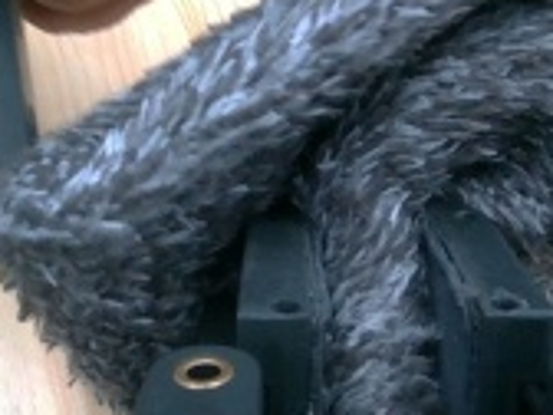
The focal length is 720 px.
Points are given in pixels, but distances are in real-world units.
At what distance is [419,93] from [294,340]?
3.4cm

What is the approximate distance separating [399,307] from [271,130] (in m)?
0.025

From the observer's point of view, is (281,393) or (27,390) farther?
(27,390)

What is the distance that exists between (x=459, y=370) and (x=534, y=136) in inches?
1.29

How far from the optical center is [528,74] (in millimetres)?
83

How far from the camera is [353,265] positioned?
3.37 inches

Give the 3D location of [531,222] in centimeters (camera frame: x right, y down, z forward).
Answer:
(3.3, 0.2, 9.2)

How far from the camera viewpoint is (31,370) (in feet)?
0.692

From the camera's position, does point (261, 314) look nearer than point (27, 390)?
Yes

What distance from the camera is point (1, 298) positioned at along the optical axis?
226mm

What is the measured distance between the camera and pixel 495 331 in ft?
0.224

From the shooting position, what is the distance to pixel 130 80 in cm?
30.0

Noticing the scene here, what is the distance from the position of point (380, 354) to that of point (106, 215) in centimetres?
3.4

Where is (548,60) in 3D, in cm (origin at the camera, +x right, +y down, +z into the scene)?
(3.2, -1.7, 8.3)

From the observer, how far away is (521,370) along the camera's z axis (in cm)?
6.9

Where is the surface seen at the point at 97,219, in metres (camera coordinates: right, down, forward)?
(-0.020, 0.001, 0.080)

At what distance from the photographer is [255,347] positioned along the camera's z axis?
70mm

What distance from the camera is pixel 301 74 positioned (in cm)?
8.0

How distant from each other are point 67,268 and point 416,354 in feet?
0.132

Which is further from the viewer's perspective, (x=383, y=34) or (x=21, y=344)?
(x=21, y=344)

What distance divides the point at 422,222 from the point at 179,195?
3.0 centimetres
